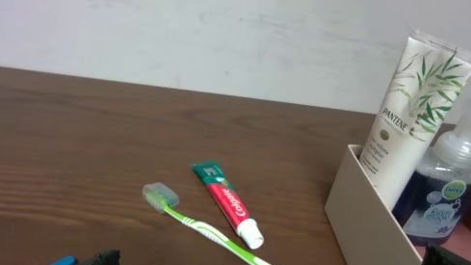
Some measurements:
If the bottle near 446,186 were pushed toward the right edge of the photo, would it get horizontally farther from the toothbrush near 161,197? yes
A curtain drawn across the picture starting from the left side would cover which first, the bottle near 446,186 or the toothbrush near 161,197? the toothbrush
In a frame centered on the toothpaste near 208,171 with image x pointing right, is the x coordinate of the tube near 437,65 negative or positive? positive
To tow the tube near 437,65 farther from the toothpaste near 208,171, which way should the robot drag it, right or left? right
